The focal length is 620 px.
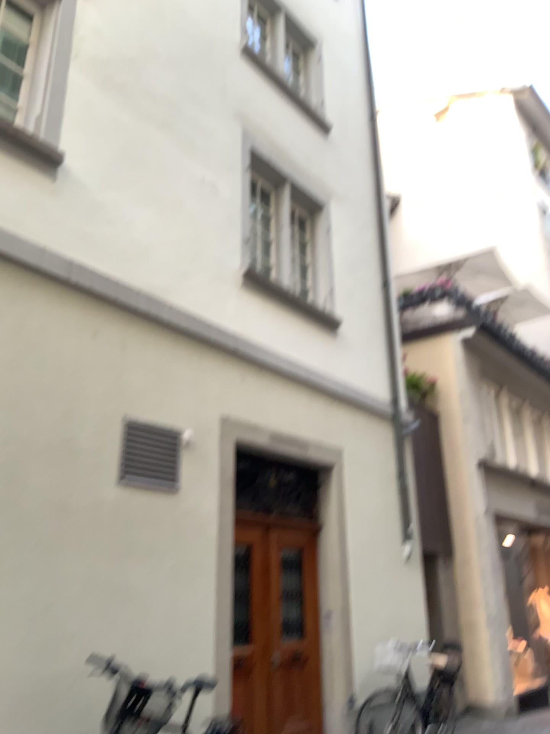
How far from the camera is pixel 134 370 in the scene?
15.8 ft

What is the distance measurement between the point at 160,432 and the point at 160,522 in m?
0.68

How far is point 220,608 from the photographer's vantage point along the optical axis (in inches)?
196

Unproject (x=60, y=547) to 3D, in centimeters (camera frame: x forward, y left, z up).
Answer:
(397, 138, -117)

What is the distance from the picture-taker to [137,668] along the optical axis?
13.8 feet

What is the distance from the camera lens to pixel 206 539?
4.99m

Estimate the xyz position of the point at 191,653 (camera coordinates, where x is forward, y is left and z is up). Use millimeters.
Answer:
(4656, 633, -2169)

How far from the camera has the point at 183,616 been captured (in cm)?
466

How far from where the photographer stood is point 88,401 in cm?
442

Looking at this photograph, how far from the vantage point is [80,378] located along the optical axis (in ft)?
14.4

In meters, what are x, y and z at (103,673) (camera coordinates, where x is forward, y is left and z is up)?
(3.94, 1.10, -1.97)

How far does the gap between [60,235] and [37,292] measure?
53cm

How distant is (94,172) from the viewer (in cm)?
496

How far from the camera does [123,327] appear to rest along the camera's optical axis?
15.9 ft
